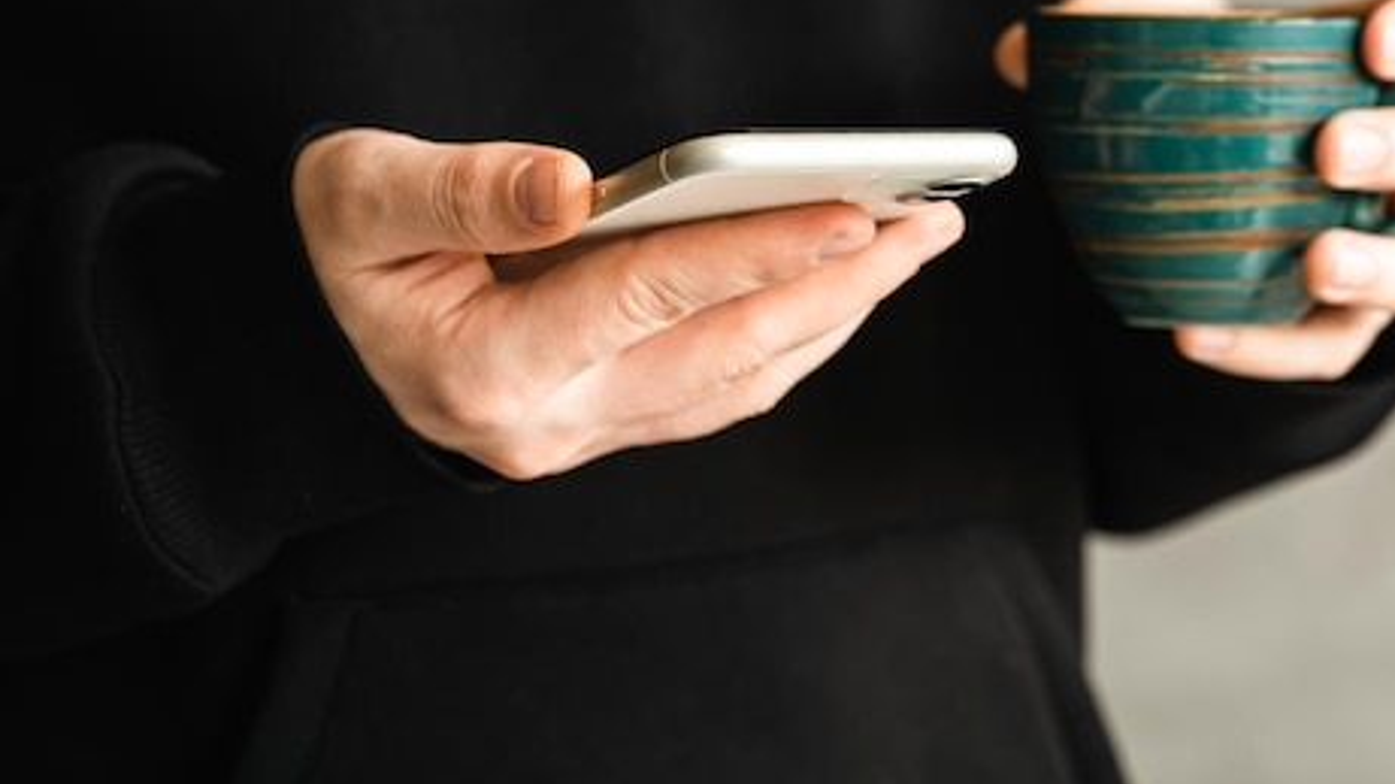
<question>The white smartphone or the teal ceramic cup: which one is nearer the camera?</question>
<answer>white smartphone</answer>
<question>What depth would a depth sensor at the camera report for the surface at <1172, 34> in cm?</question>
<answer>74.5</answer>
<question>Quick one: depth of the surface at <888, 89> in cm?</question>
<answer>93.7</answer>
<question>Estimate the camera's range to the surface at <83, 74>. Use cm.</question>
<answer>84.0</answer>
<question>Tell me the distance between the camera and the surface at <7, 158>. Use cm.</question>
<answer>85.5</answer>
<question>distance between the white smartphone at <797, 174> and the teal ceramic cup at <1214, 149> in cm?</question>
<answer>17.6</answer>
